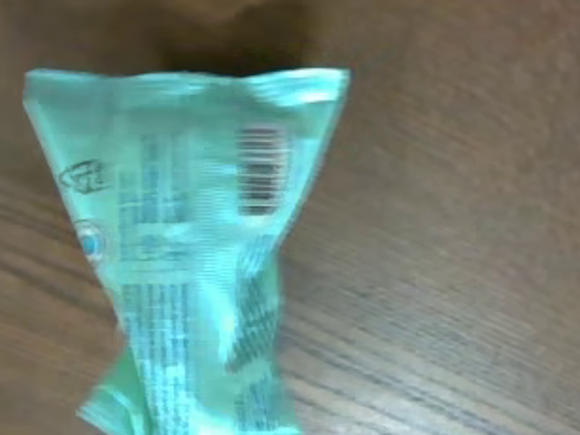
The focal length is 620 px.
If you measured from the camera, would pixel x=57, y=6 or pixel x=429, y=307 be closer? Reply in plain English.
Looks like pixel x=57, y=6.
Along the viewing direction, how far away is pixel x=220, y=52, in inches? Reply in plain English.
Looks like 7.4 inches.
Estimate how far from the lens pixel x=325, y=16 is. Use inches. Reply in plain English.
I'd estimate 7.4 inches.
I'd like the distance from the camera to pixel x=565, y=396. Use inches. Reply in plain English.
Around 9.4 inches.
